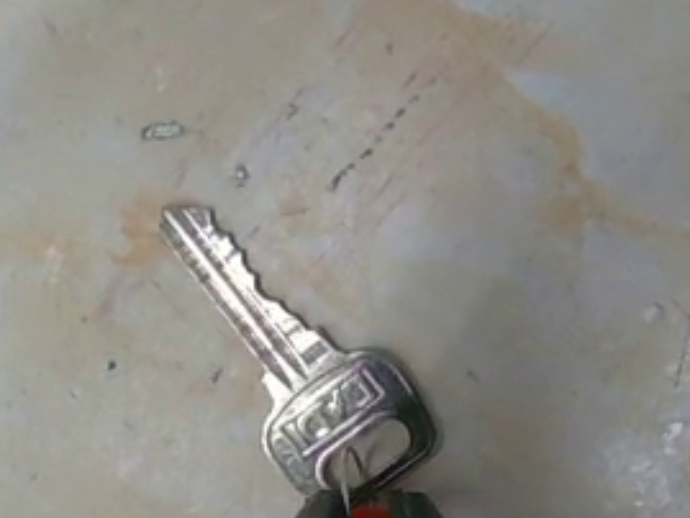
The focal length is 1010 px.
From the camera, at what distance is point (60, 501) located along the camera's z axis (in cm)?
16.1

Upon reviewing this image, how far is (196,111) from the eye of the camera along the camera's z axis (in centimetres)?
15.0

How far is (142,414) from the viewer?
0.157m

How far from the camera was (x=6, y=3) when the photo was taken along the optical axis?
15.3cm

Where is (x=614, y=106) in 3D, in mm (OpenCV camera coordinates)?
(38, -21, 141)

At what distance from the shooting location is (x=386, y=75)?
0.478ft

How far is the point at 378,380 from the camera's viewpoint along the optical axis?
15.0cm

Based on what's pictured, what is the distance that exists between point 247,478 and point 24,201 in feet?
0.177

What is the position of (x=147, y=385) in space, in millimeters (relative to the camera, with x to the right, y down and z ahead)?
(-31, 20, 157)

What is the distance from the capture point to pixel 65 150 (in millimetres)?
154

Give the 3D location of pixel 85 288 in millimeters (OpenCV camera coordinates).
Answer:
(-39, 5, 156)

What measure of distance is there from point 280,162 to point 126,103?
0.024m

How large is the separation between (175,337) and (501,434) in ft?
0.170

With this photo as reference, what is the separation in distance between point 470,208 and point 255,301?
0.035m

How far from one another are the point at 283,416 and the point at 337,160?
0.040 metres

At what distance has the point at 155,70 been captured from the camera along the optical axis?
151mm

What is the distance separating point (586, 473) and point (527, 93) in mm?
56

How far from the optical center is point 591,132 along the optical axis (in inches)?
5.60
